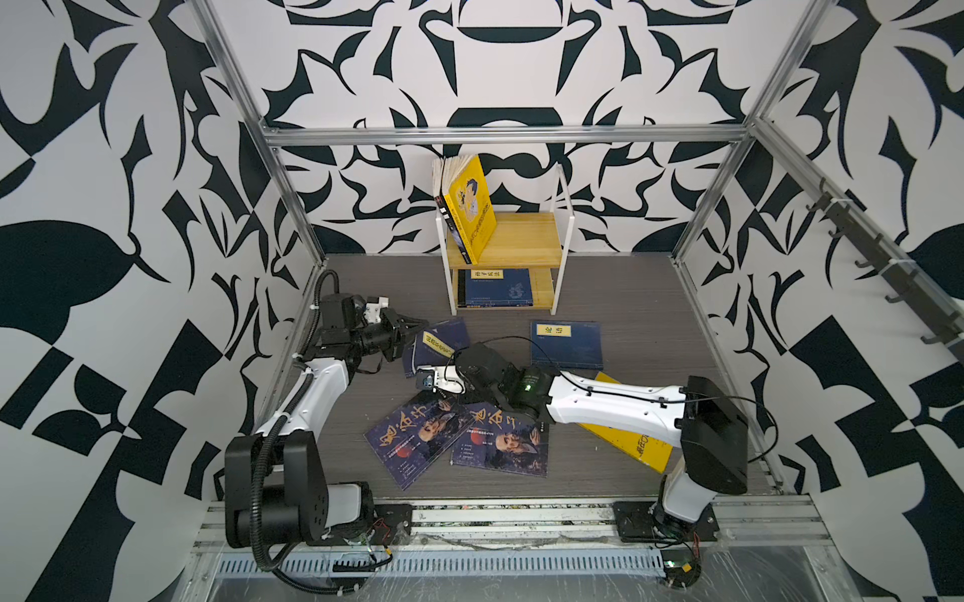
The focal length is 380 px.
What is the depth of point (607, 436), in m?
0.862
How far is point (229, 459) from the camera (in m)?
0.423
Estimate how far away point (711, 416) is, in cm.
49.8
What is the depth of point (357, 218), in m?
1.184
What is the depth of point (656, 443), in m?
0.848
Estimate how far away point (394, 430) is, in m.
0.858
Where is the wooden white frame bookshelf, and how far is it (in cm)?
(522, 263), 94.2 cm
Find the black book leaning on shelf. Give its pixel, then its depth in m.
(441, 200), 0.784 m
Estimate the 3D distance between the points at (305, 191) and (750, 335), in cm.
126.9
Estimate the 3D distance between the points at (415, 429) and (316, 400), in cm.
38.8
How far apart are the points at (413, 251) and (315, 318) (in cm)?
62.3
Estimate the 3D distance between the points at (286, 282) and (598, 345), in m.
0.895
